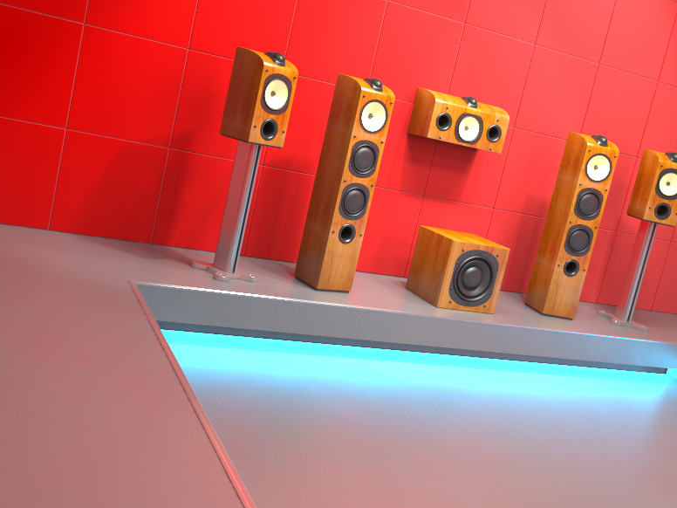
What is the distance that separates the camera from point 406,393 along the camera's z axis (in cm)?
336

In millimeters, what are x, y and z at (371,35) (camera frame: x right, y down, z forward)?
(176, -1178, 4129)

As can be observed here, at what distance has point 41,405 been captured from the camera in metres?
1.89

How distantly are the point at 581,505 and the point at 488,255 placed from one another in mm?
1616

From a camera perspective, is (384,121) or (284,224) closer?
(384,121)

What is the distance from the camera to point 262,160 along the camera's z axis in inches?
160

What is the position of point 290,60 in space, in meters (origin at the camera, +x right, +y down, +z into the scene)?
(-0.25, -1.01, 3.99)

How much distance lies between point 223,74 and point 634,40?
2643 mm

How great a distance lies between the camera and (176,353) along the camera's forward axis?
3195 mm

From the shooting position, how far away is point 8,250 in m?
3.22

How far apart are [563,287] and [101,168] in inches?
102

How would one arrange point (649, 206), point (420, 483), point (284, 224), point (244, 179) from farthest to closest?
point (649, 206), point (284, 224), point (244, 179), point (420, 483)

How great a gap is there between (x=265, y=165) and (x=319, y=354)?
1.09m

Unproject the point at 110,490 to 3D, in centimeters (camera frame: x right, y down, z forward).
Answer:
(-47, 48, 159)

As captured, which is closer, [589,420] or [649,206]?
[589,420]

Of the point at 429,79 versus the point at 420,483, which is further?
the point at 429,79

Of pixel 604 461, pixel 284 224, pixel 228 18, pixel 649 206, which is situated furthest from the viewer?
pixel 649 206

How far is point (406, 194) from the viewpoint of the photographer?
4453 millimetres

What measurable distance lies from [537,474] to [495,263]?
144 centimetres

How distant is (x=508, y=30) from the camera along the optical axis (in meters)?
4.45

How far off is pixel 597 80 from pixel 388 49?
4.78 ft

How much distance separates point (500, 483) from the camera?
2671 mm

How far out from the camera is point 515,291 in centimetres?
493
